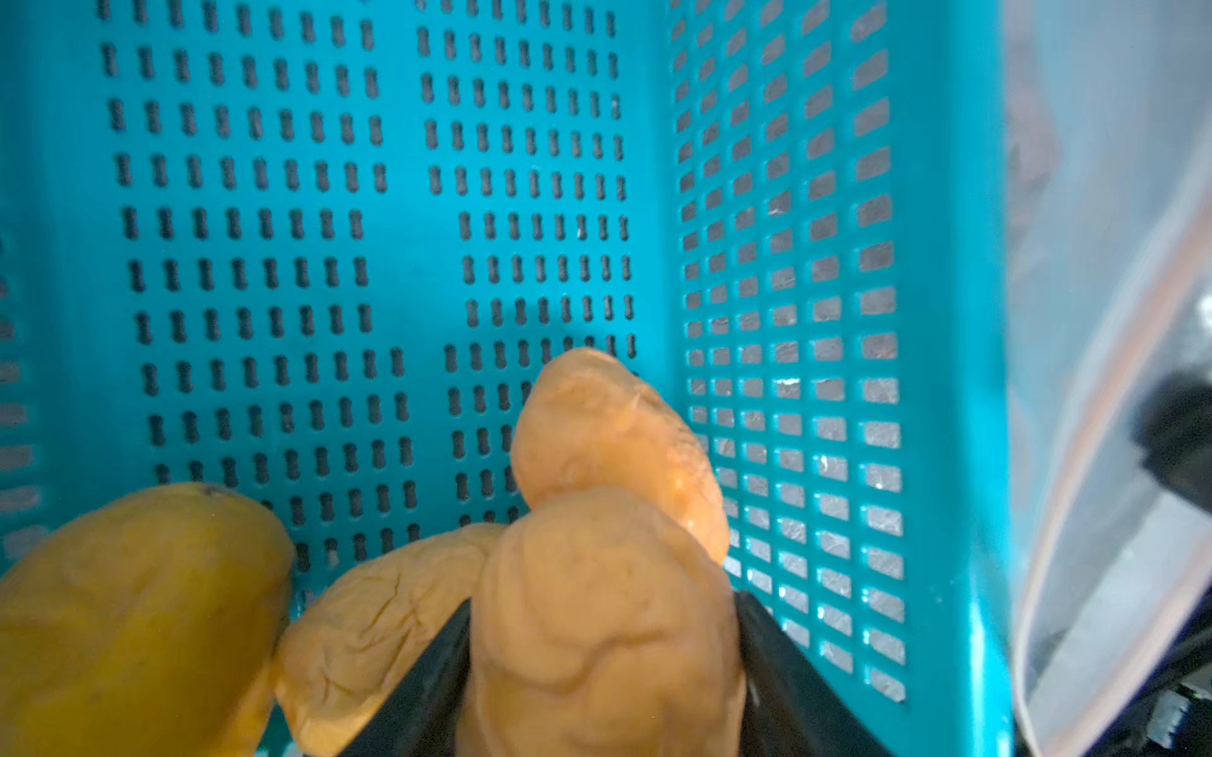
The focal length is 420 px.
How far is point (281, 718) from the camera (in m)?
0.12
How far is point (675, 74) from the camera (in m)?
0.17
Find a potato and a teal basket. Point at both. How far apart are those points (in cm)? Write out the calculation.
Potato: at (600, 432), depth ≈ 12.7 cm
Teal basket: at (330, 209), depth ≈ 14.5 cm
Offset in the image plane ≈ 11.5 cm
Depth offset = 14.5 − 12.7 = 1.8 cm
Straight-line distance = √(offset in the image plane² + depth offset²) = √(11.5² + 1.8²) = 11.6 cm
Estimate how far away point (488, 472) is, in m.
0.17
